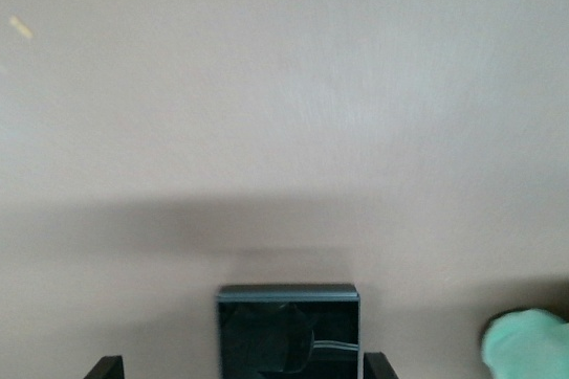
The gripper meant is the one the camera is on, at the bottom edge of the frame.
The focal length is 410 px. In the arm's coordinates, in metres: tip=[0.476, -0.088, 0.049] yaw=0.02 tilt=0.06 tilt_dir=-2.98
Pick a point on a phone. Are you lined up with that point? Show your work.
Phone: at (289, 363)
Where the gripper would land: (251, 330)
Offset right in the picture ≈ 0.019 m
Offset up in the picture ≈ -0.016 m
Picture right, in the arm's axes = (cos(yaw), sin(yaw)) = (cos(0.02), sin(0.02)) = (1.000, 0.020)
Picture up, in the arm's axes = (-sin(yaw), cos(yaw)) = (-0.020, 1.000)
Move = offset right × picture right + offset up × picture up = 0.019 × (1.000, 0.020) + (-0.016) × (-0.020, 1.000) = (0.019, -0.016) m
New position = tip + move = (0.476, -0.088) + (0.019, -0.016) = (0.495, -0.104) m
Length of the move = √(0.019² + (-0.016)²) = 0.025 m
Lined up (within 0.02 m)? 0.025 ≥ 0.02, so no
